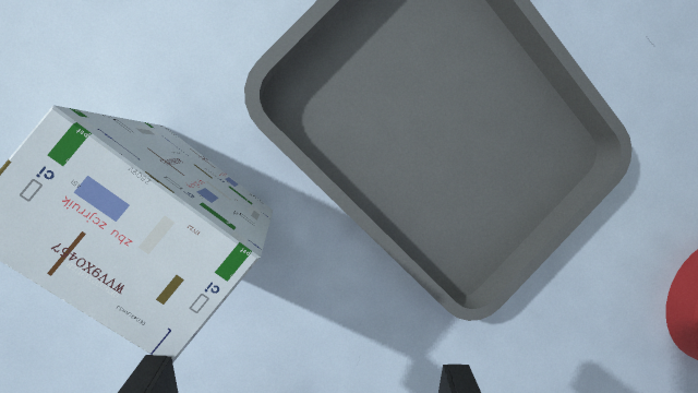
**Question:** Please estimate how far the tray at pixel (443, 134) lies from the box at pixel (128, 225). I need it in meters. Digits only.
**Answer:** 0.158

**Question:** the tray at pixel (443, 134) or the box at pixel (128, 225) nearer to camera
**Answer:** box

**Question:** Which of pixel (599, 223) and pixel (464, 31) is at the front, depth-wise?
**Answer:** pixel (464, 31)

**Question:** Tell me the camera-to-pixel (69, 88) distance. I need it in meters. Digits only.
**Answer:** 0.171

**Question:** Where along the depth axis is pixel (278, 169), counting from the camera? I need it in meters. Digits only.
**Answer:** 0.192

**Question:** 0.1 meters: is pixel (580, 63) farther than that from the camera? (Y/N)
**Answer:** Y

